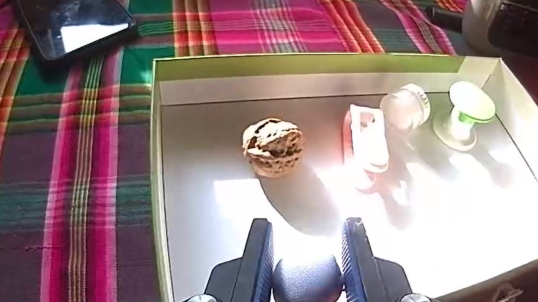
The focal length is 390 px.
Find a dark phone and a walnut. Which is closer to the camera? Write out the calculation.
Dark phone: at (70, 19), depth ≈ 24.6 cm
Walnut: at (272, 142), depth ≈ 18.6 cm
Comparison: 18.6 < 24.6
Closer: walnut
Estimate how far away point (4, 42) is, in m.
0.23
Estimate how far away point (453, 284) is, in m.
0.18
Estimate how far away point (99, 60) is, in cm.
23.6
